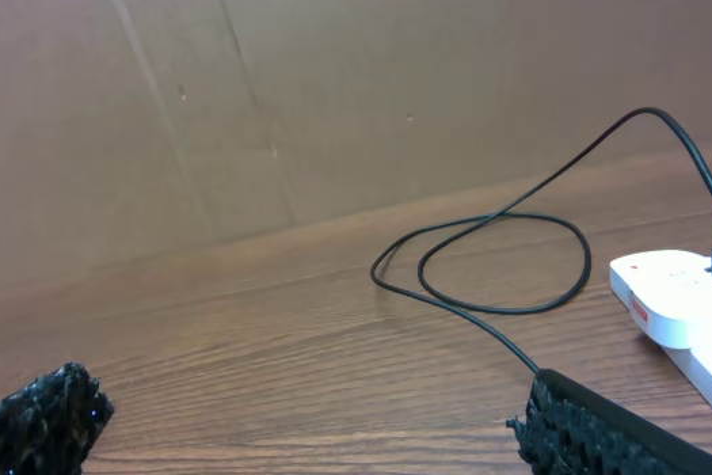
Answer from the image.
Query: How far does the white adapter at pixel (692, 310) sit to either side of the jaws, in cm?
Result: right by 21.5
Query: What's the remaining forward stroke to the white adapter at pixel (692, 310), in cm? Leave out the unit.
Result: 13.8
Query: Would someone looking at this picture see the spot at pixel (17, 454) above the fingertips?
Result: no
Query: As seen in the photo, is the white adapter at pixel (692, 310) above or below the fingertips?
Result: above
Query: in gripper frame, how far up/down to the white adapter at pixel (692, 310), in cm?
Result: down by 7.5
